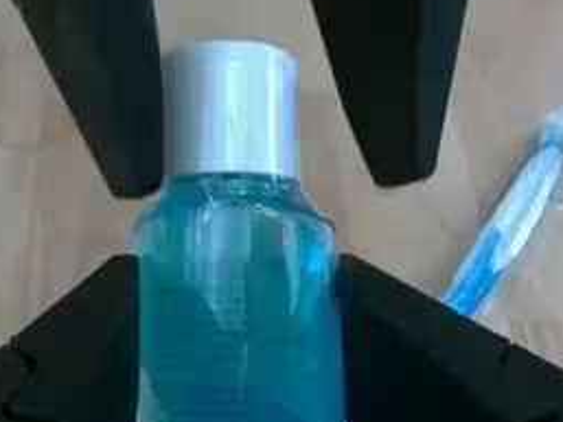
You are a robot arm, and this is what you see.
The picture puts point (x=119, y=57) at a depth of 9 cm.
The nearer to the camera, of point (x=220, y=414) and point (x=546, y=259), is point (x=220, y=414).
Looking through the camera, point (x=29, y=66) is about 21 cm away.
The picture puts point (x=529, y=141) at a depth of 26 cm.
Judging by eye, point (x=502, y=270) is 22 cm from the camera.
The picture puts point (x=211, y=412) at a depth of 9 cm.
